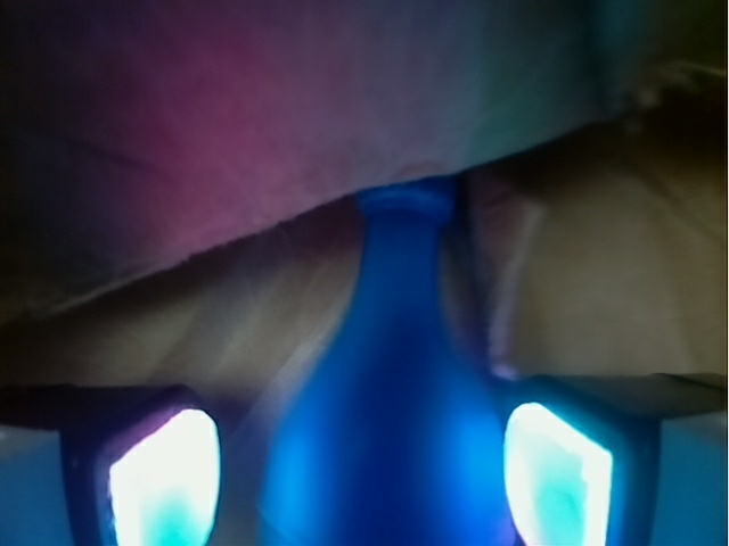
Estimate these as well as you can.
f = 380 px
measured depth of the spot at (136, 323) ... 10.3 cm
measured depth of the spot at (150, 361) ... 10.0 cm
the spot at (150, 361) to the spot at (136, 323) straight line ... 1.2 cm
